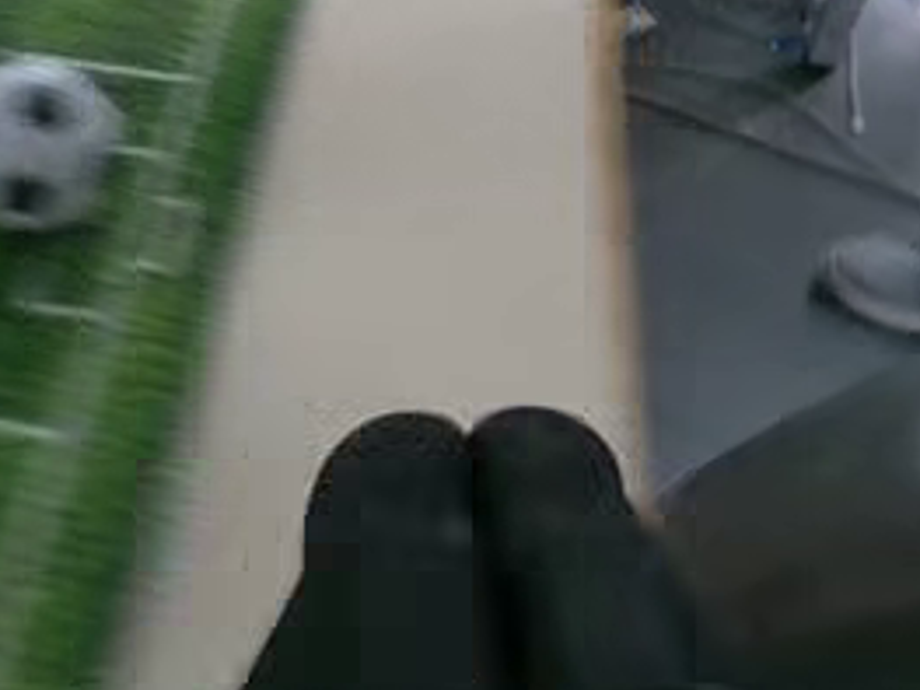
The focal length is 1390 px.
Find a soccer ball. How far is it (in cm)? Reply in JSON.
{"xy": [29, 131], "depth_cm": 19.4}
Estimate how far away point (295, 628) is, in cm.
7.7
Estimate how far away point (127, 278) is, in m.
0.19
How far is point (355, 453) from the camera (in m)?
0.10
